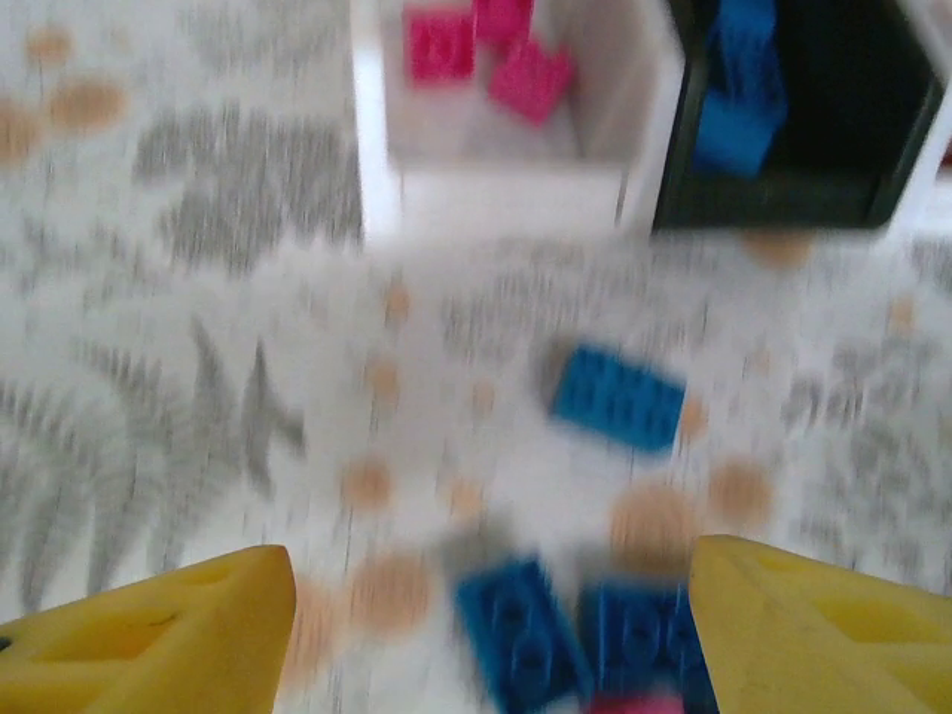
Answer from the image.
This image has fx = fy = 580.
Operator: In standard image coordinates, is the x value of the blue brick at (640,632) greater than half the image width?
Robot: Yes.
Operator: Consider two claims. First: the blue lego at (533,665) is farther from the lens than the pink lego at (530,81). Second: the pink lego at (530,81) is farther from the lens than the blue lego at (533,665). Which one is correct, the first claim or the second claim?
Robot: The second claim.
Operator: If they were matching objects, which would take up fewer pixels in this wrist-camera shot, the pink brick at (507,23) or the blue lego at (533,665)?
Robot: The pink brick.
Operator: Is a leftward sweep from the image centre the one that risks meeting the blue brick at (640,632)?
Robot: No.
